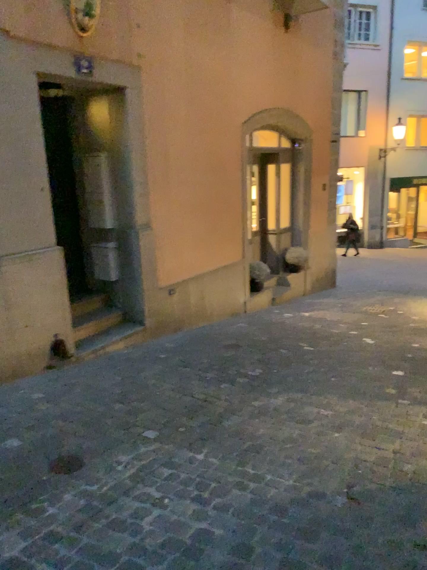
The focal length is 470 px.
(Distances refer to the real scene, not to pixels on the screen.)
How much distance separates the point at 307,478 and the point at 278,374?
5.69 ft

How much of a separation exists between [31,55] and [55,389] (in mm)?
2570

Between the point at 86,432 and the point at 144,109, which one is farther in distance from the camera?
the point at 144,109

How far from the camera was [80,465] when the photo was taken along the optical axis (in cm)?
258

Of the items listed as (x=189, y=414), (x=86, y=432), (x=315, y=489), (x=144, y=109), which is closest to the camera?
(x=315, y=489)

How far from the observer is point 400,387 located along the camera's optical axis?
3.88m

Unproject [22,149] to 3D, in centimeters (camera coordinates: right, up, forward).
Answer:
(-148, 100, 365)

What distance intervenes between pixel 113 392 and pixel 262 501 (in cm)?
168

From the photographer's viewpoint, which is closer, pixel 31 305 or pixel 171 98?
pixel 31 305

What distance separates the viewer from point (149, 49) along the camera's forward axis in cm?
466

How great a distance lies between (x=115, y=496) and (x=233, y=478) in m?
0.61

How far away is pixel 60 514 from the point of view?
2.17 m

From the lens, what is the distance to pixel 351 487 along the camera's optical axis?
240cm

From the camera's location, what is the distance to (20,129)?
3.61 m

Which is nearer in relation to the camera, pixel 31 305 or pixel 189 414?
pixel 189 414

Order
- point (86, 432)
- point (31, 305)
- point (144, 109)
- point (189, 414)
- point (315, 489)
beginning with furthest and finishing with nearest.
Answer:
point (144, 109), point (31, 305), point (189, 414), point (86, 432), point (315, 489)

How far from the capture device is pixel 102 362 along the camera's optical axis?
13.9 ft

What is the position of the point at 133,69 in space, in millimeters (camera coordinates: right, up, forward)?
(-767, 2031, 4559)

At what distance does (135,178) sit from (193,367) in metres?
2.07

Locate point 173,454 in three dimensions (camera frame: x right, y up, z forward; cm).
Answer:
(-23, -102, 273)

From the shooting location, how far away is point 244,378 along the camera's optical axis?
160 inches

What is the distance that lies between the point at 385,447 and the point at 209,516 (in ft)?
4.12

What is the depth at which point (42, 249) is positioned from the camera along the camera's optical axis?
3.90 metres
